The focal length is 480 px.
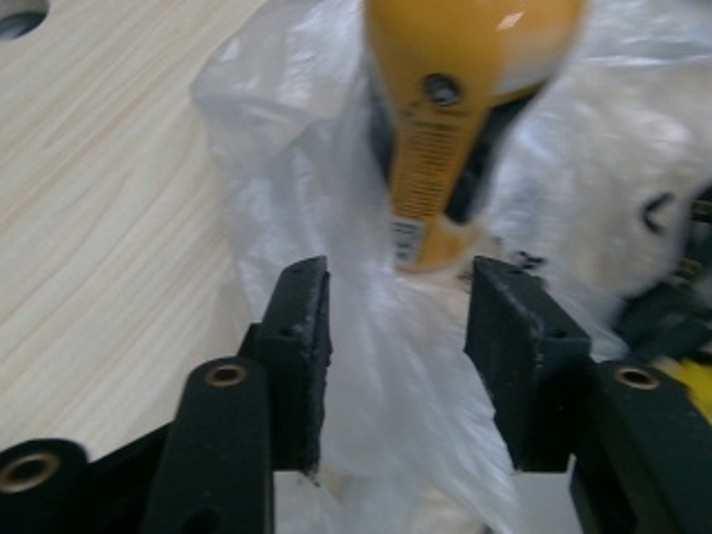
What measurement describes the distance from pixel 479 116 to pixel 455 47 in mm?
23

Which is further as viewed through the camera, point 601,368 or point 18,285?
point 18,285

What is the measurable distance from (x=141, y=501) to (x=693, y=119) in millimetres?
321

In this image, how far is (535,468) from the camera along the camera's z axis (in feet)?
0.261

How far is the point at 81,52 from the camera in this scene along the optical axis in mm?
280

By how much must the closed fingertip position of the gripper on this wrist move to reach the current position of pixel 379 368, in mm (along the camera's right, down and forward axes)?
(-1, 33, 80)

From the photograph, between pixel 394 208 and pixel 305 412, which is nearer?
pixel 305 412

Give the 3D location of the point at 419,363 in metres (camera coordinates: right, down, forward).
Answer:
(0.026, 0.040, 0.201)

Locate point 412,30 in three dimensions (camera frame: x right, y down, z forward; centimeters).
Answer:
(1.4, -5.8, 11.7)

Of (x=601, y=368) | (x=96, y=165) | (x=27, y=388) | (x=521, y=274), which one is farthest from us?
(x=96, y=165)

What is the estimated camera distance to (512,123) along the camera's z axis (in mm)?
143

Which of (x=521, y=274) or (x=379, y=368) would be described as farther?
(x=379, y=368)

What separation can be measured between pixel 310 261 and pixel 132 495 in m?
0.055

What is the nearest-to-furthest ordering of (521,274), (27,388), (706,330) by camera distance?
1. (521,274)
2. (706,330)
3. (27,388)

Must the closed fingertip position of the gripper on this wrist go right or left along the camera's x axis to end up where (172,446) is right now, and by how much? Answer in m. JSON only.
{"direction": "left", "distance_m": 0.031}

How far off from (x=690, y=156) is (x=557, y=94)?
7.8 centimetres

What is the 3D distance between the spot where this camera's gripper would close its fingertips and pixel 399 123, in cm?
5.9

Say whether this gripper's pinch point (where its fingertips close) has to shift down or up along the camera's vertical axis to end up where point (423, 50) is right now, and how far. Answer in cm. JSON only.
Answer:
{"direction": "up", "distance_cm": 6.1}

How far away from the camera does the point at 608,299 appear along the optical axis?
215 mm

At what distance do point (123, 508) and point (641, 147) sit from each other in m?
0.287

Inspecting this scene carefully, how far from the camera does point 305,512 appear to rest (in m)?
0.183

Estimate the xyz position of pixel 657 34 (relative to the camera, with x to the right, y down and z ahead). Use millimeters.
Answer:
(184, -142, 292)

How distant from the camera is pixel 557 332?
0.075 metres

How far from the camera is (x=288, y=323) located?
0.252 ft

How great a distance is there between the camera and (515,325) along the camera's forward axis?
0.270 feet

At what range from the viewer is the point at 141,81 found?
27.1cm

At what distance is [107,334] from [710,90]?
348 mm
